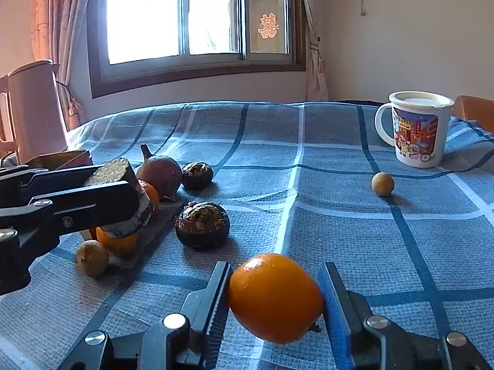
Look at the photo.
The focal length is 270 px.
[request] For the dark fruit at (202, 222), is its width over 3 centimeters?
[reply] yes
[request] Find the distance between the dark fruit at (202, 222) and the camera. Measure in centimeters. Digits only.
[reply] 19.7
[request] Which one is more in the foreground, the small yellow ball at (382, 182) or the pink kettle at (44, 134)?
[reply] small yellow ball
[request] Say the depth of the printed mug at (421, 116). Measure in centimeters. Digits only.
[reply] 30.8
